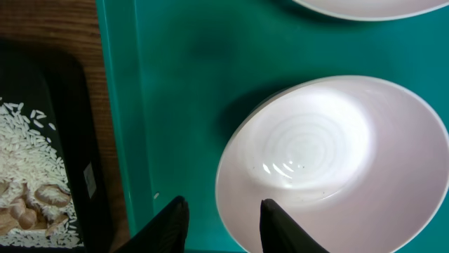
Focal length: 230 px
To bring the tool in line with the white bowl at pixel column 337, row 150, nudge it right.
The forward offset of the white bowl at pixel column 337, row 150 from the gripper's fingertips along the gripper's pointing direction is 6.8 cm.
